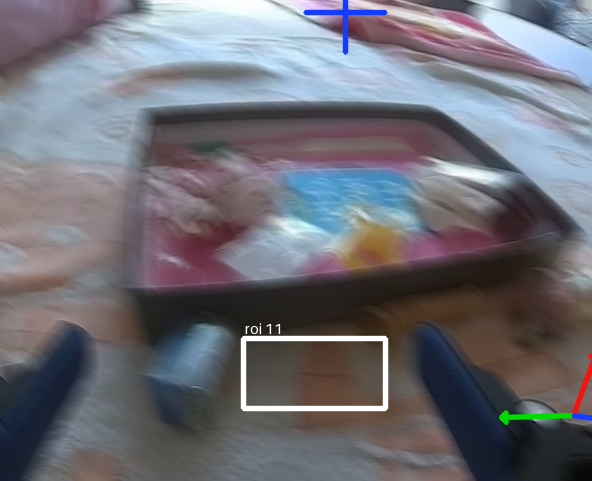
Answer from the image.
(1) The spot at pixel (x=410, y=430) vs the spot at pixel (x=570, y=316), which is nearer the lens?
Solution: spot at pixel (x=410, y=430)
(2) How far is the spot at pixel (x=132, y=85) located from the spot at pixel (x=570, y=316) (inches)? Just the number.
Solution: 21.4
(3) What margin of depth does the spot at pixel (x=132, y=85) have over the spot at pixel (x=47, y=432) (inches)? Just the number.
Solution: 16.0
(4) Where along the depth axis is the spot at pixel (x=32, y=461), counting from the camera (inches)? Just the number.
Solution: 2.5
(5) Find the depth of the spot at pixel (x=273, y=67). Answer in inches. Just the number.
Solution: 22.5
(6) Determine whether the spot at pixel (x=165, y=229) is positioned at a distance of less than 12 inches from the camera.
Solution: Yes.
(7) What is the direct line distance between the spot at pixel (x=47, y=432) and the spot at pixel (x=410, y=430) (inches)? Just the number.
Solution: 5.8
